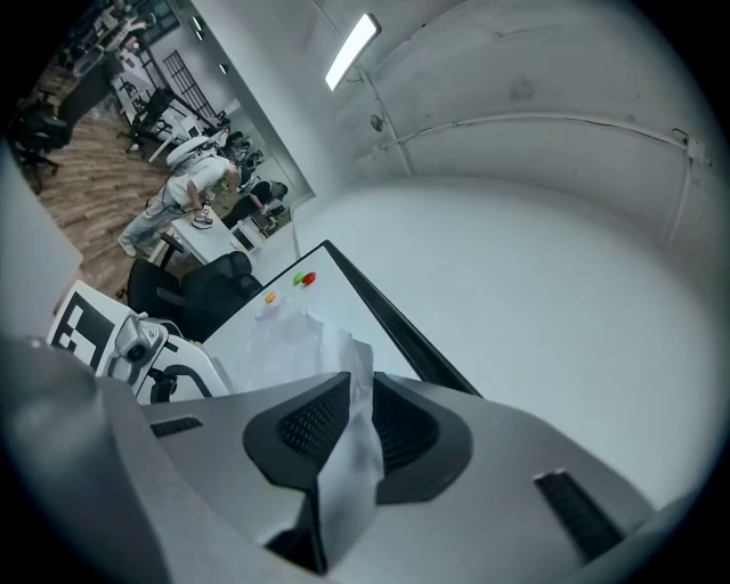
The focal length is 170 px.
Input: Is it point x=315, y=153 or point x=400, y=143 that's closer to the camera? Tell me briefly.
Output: Should be point x=400, y=143.
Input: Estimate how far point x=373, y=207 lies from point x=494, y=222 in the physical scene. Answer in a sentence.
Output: The distance is about 1.14 meters.
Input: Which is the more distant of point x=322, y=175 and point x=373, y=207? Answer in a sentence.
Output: It's point x=322, y=175.
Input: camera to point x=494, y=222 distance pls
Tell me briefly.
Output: Estimated at 0.74 meters.
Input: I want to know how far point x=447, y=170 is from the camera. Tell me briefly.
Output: Roughly 1.38 meters from the viewpoint.
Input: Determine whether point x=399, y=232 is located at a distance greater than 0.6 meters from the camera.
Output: Yes
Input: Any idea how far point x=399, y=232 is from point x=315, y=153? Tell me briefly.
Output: 2.82 meters
